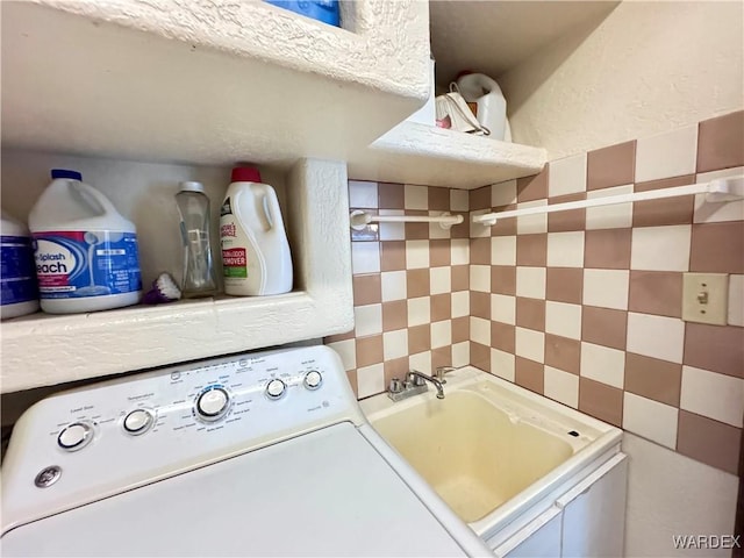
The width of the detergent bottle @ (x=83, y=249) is 192 millimeters.
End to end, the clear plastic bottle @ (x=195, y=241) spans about 258 millimeters.
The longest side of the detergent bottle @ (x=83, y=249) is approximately 273 millimeters.
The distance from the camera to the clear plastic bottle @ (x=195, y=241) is 830 millimeters.
